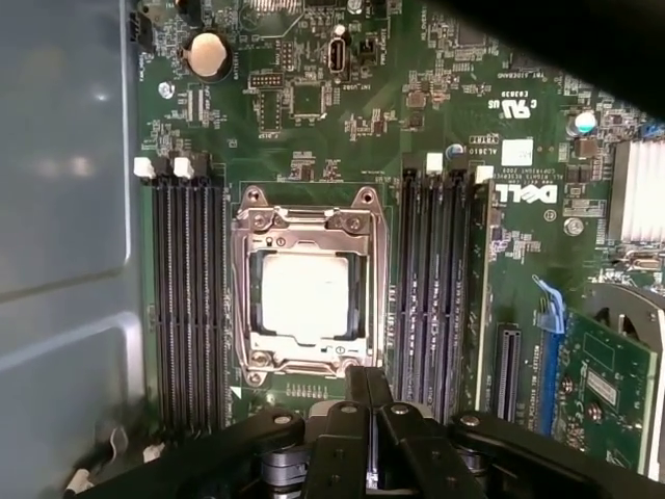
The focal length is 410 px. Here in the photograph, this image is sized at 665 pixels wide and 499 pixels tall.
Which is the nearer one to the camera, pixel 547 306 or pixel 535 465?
pixel 535 465

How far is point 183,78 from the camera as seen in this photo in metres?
0.201

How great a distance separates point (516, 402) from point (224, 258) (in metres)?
0.158

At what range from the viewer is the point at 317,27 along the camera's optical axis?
0.189 metres

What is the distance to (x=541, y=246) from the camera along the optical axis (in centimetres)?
18.5

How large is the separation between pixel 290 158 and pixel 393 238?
6.2 centimetres

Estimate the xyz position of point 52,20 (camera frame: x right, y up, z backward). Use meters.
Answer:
(-0.110, 0.091, -0.159)

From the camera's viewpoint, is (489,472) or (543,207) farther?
(543,207)

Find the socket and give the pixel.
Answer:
(309, 286)

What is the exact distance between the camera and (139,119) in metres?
0.207

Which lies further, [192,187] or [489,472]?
[192,187]

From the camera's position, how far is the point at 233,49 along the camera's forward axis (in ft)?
0.643

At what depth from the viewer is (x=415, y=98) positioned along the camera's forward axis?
185mm

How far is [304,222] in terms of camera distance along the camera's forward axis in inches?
7.64

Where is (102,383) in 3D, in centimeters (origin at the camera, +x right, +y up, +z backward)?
(-11.3, -6.3, -19.8)

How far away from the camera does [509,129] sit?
182mm

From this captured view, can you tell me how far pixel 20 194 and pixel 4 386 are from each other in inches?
2.75

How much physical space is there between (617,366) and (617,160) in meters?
0.091
